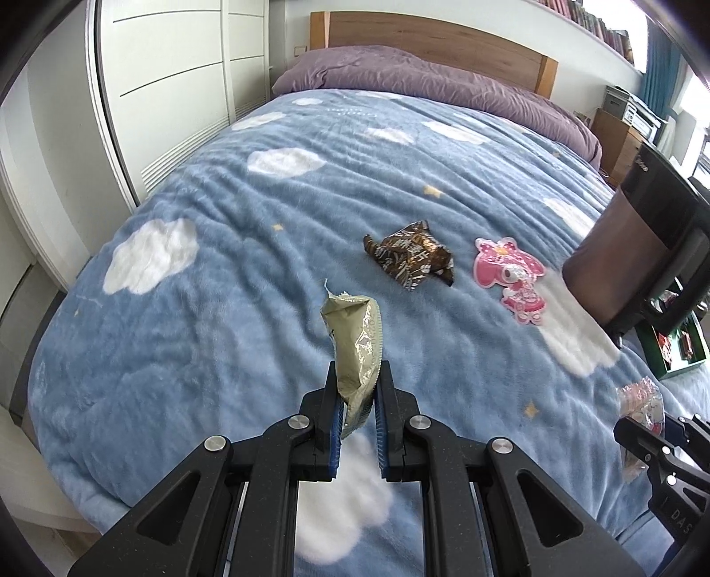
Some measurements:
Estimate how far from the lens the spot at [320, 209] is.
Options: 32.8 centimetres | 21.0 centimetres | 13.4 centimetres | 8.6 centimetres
32.8 centimetres

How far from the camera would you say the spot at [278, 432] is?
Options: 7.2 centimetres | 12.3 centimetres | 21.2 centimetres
7.2 centimetres

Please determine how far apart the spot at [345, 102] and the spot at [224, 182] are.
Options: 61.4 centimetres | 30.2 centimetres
61.4 centimetres

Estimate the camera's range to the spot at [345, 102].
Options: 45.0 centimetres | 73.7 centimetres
73.7 centimetres

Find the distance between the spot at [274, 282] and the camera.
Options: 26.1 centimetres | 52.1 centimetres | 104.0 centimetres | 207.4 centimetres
26.1 centimetres

